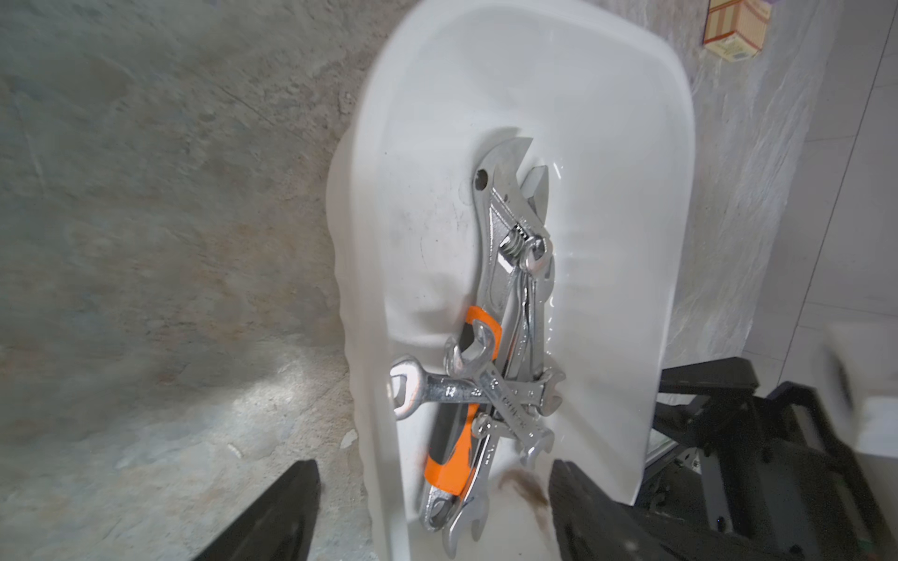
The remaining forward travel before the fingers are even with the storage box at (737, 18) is 23 cm.
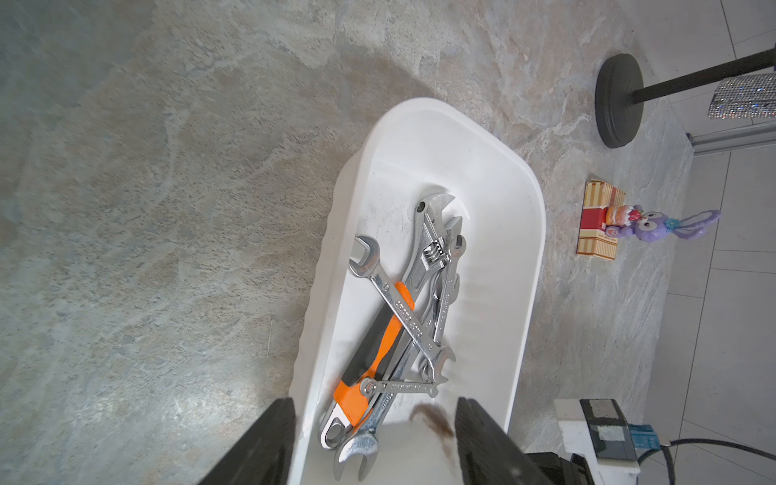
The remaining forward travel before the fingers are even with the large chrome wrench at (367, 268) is 10 cm.
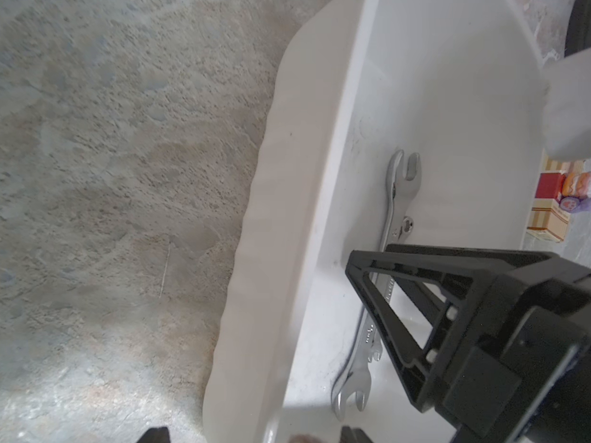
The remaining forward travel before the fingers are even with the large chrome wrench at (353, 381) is 9 cm.
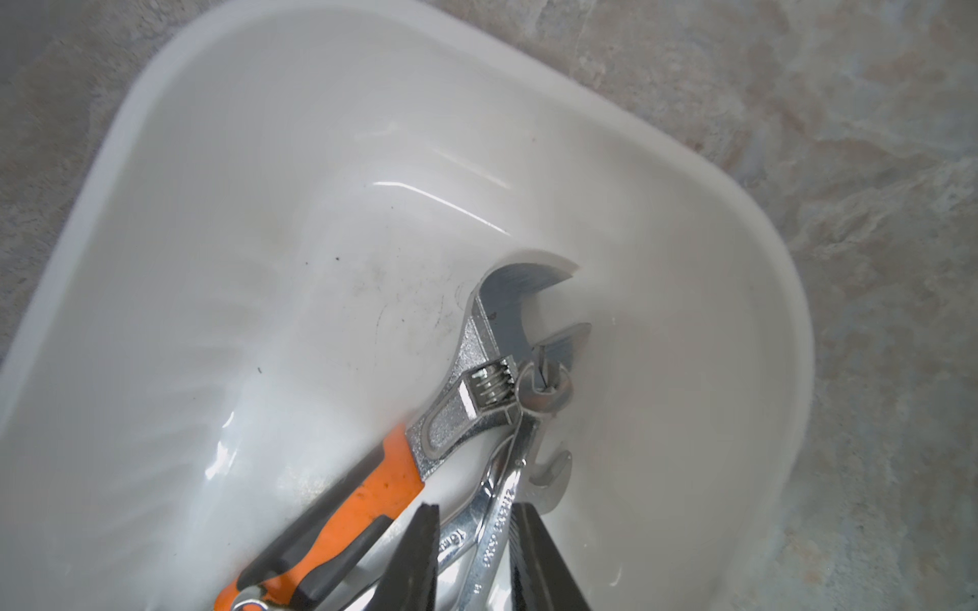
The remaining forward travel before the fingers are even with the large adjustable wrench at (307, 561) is 1 cm.
